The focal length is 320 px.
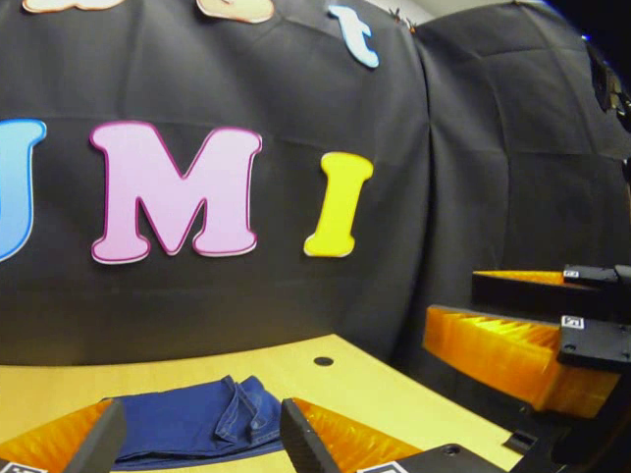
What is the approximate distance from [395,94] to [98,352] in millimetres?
1102

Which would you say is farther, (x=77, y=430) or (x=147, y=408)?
(x=147, y=408)

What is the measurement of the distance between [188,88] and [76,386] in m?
0.765

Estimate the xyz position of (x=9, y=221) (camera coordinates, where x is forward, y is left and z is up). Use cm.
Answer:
(34.3, 50.5, 4.6)

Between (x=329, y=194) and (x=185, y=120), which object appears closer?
(x=185, y=120)

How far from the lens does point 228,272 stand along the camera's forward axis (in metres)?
0.657

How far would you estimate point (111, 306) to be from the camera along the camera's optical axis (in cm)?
51.6

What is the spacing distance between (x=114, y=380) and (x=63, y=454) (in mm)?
659

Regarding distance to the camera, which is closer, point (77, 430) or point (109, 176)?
point (77, 430)

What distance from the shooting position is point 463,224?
40.30 inches

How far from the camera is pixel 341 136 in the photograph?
0.754m

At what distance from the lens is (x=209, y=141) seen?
563 mm

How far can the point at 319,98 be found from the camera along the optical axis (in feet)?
2.304

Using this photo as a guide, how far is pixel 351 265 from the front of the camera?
0.863 meters

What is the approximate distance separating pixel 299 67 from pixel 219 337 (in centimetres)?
76.4

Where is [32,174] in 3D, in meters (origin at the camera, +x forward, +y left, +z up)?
(0.372, 0.472, 0.144)

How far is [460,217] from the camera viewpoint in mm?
1021
